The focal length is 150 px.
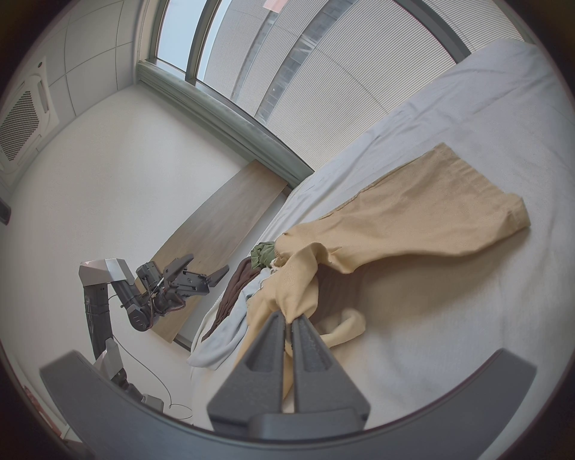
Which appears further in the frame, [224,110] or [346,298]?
[224,110]

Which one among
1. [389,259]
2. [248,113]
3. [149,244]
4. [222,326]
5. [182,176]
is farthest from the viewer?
[248,113]

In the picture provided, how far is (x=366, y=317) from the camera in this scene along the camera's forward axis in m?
0.149

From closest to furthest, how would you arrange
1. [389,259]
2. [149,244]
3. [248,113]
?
1. [389,259]
2. [149,244]
3. [248,113]

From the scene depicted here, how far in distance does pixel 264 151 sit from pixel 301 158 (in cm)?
32.9

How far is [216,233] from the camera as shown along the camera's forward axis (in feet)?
3.258

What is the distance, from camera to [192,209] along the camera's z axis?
3.322 ft

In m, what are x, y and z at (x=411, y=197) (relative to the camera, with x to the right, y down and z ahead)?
(0.183, -0.049, 0.190)

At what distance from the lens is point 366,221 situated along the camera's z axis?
220 mm

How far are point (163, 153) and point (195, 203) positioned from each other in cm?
58.8

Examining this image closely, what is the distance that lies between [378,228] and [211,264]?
96.5 cm

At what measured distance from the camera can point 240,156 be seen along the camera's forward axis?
138.9 centimetres

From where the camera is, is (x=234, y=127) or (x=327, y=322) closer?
(x=327, y=322)

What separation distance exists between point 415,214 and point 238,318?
1.500 feet

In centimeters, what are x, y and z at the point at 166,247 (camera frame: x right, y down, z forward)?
(-76.2, 11.0, 82.0)

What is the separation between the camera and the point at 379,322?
0.434ft

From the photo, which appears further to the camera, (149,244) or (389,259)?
(149,244)

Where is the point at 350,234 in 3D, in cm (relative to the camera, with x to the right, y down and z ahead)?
(9.8, 0.6, 23.0)

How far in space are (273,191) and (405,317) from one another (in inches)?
51.00

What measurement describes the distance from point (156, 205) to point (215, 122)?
88.7 cm

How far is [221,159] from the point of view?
4.175 feet

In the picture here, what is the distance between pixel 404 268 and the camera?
0.482 feet

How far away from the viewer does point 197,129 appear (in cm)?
123.1
